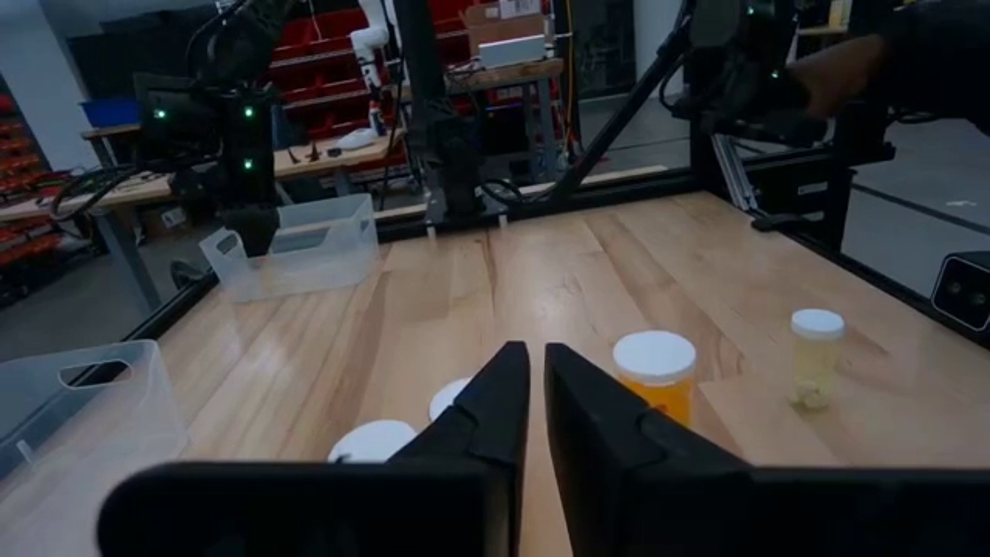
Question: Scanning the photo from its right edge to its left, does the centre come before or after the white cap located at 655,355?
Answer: after

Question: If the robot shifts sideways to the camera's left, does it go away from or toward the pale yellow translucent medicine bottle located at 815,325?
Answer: away from

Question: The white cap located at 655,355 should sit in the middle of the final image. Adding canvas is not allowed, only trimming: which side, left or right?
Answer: left

